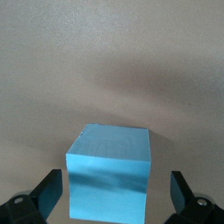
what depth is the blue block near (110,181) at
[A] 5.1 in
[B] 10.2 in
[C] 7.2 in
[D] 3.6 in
[A]
